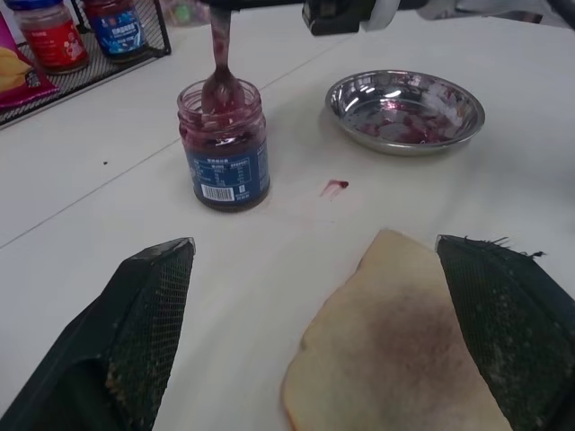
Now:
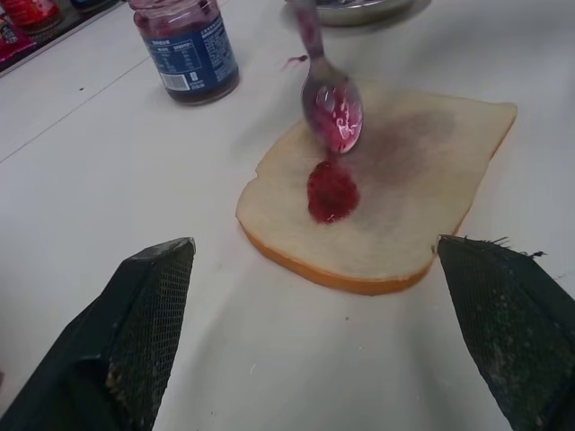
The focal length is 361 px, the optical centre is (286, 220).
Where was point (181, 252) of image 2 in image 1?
on the gripper
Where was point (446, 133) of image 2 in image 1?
hidden
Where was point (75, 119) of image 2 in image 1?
[98, 203]
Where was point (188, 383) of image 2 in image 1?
out of view
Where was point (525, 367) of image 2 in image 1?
on the gripper
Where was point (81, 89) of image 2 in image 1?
[104, 163]
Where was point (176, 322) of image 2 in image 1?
on the gripper
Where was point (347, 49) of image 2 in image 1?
[391, 183]
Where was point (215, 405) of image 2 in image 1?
out of view
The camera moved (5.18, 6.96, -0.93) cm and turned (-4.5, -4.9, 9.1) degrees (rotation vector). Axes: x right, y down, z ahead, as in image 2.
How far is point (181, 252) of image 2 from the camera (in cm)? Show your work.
In image 1: it moves with the camera, so can't triangulate
Depth by eye: about 9.2 cm
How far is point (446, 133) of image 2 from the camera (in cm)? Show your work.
In image 1: hidden, so can't triangulate
Depth by eye: about 18.6 cm
